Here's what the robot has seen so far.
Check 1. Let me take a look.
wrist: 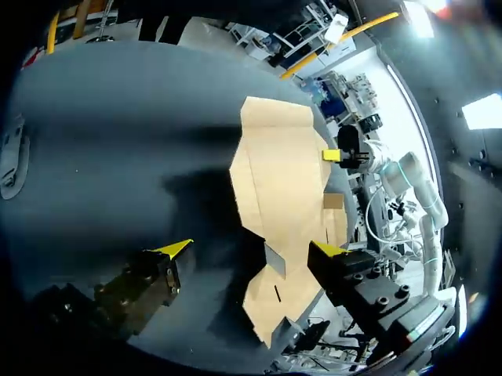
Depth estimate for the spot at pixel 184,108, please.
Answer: 9.0 inches
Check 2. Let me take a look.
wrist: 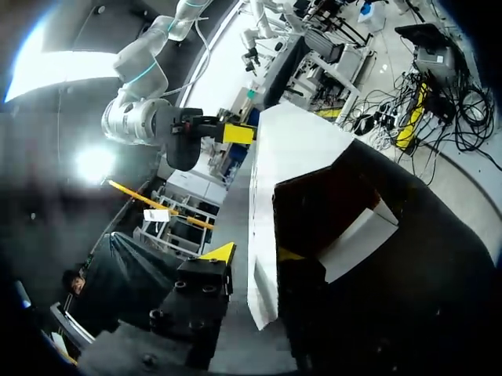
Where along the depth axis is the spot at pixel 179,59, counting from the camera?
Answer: 129.7 inches
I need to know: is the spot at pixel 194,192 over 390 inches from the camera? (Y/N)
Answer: N
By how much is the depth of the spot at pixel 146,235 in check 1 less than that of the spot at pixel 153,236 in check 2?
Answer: 99.8 inches
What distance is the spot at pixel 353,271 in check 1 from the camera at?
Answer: 2.5 inches
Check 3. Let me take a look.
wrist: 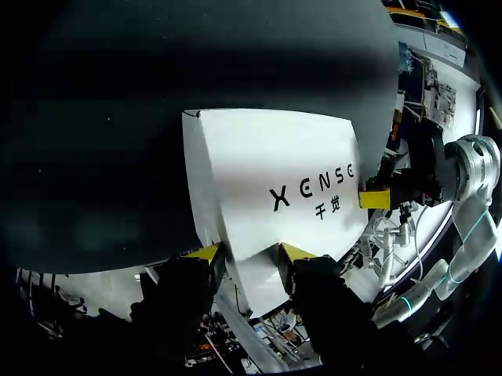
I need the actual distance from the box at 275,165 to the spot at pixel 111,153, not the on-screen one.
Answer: 5.4 inches
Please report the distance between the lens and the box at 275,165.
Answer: 4.6 inches
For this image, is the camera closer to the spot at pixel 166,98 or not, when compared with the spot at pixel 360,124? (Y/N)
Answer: Y
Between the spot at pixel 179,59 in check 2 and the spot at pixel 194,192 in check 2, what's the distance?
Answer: 151.0 inches
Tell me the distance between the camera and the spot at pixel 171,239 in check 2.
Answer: 112.6 inches
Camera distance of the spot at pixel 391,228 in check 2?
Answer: 3.1 inches
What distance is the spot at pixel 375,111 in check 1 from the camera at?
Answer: 128.8 inches
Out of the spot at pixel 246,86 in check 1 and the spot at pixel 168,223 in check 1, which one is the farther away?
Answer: the spot at pixel 246,86 in check 1
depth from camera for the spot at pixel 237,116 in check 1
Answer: 12.1 inches
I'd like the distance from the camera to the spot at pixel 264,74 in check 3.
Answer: 5.5 inches
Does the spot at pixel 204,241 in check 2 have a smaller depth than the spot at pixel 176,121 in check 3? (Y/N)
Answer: N
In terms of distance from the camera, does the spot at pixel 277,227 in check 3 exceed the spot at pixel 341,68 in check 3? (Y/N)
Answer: N
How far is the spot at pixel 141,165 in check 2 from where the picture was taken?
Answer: 161.7 inches
